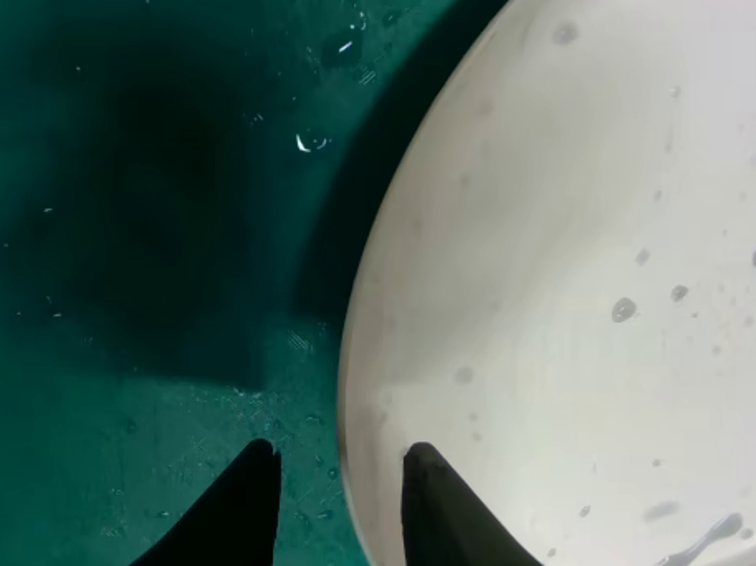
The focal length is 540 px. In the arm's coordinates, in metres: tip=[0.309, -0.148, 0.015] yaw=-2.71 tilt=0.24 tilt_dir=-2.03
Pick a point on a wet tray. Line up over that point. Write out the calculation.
Wet tray: at (58, 227)
Going straight down, the gripper lands at: (319, 408)
Error right in the image ≈ -0.046 m
Error up in the image ≈ 0.040 m
Image right, in the arm's axes = (cos(yaw), sin(yaw)) = (cos(-2.71), sin(-2.71)) = (-0.908, -0.418)
Image up, in the arm's axes = (-sin(yaw), cos(yaw)) = (0.418, -0.908)
Move = error right * image right + error up * image up = -0.046 * (-0.908, -0.418) + 0.040 * (0.418, -0.908) = (0.058, -0.017) m
New position = tip + move = (0.309, -0.148) + (0.058, -0.017) = (0.367, -0.165) m
Length of the move = sqrt(0.058^2 + (-0.017)^2) = 0.060 m
Lined up before moving (within 0.02 m)? 0.060 >= 0.02, so no
